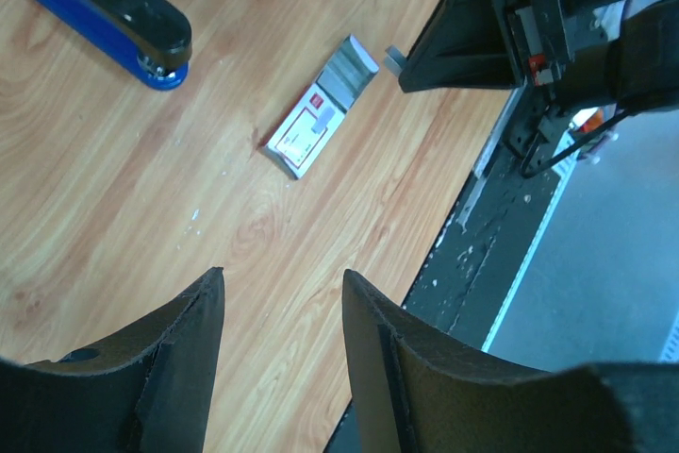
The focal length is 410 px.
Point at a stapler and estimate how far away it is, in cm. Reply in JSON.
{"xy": [139, 28], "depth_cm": 22.6}
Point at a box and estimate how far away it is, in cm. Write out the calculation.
Pixel: (305, 131)
Endpoints: (305, 93), (342, 121)
Size in pixels = √((342 - 305)² + (121 - 93)²) = 46 px
Actual size ≈ 3.9 cm
Distance = focal length × actual size / size in pixels = 410 × 3.9 / 46 = 34.8 cm
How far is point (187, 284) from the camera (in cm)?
30.6
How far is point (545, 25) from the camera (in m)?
0.190
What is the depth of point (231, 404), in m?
0.327
